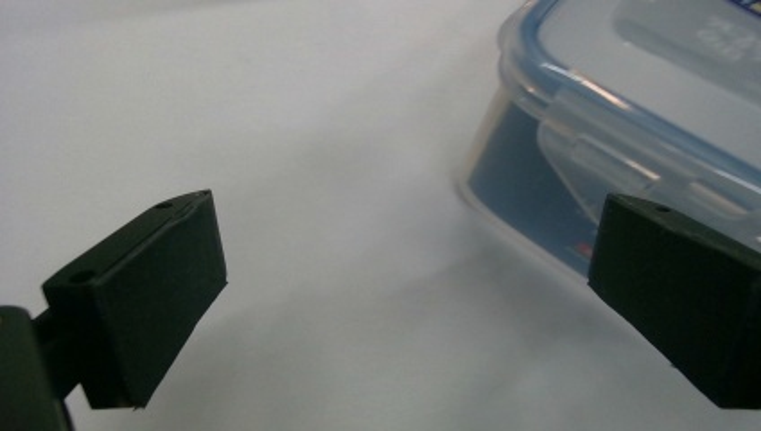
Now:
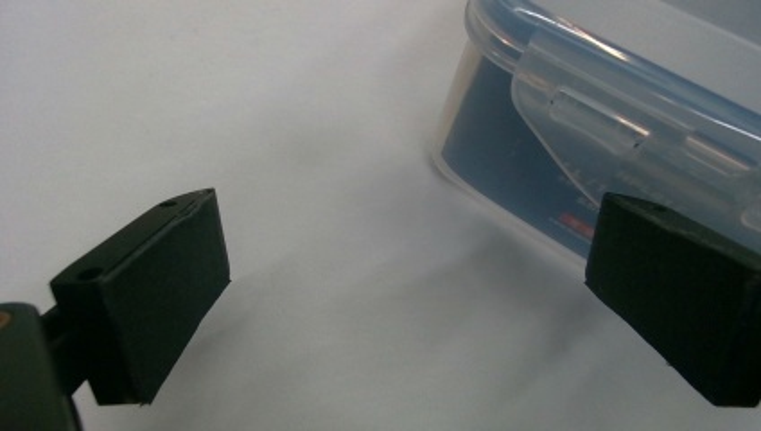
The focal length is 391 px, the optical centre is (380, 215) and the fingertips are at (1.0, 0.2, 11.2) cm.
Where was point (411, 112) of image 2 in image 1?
[439, 142]
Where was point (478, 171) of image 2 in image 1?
[501, 200]
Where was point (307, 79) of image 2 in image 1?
[346, 108]
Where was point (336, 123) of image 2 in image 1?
[371, 148]
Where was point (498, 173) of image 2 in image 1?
[519, 203]
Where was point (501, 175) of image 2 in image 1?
[523, 205]
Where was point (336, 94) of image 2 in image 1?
[371, 122]
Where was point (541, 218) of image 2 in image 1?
[558, 246]
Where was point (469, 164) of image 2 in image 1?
[493, 193]
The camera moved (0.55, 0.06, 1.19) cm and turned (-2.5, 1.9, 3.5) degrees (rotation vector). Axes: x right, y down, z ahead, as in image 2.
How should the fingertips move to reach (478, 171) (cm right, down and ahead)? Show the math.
Same point in image 1: (501, 200)
Lens distortion: small
Corrected for the turn = (501, 200) rotated by (2.5, -1.9, -3.5) degrees = (486, 176)
Shift in x = 486 − 478 = 8 px, too small to triangulate
Estimated depth ≈ 12.4 cm
Right of the camera = (x − centre x) × depth ÷ focal length = (478 − 380) × 12.4 ÷ 391 = 3.1 cm
Down from the camera = (y − centre y) × depth ÷ focal length = (171 − 215) × 12.4 ÷ 391 = -1.4 cm
From the fingertips = (right, down, depth) − fingertips = (3.1, -1.4, 12.4) − (1.0, 0.2, 11.2) = (2.1, -1.6, 1.2) cm
If I closed now, would that point be between the fingertips? no
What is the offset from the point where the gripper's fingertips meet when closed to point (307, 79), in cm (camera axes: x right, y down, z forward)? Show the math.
Same point in image 1: (346, 108)
Lens distortion: small
Corrected for the turn = (346, 108) rotated by (2.5, -1.9, -3.5) degrees = (325, 92)
Shift in x = 325 − 307 = 18 px
Pixels from centre = 325 − 380 = -55 px
Depth = (focal length × move right − pixels from centre × move ahead) ÷ shift = (391 × 0.55 − (-55) × 1.19) ÷ 18 = (215.05 − (-65.45)) ÷ 18 = 280.5 ÷ 18 = 15.6 cm
Right of the camera = (x − centre x) × depth ÷ focal length = (307 − 380) × 15.6 ÷ 391 = -2.9 cm
Down from the camera = (y − centre y) × depth ÷ focal length = (79 − 215) × 15.6 ÷ 391 = -5.4 cm
From the fingertips = (right, down, depth) − fingertips = (-2.9, -5.4, 15.6) − (1.0, 0.2, 11.2) = (-3.9, -5.6, 4.4) cm
If I closed now, would that point be between the fingertips? no
